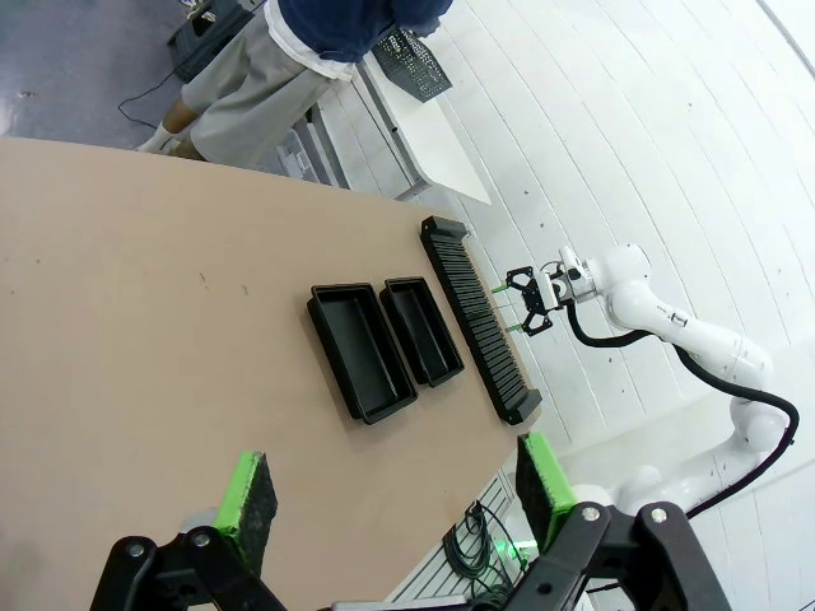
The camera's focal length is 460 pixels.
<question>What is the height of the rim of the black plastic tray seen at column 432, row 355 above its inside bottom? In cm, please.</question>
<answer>3</answer>
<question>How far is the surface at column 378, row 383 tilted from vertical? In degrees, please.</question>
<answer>89</answer>
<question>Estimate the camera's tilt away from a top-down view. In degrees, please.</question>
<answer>62</answer>
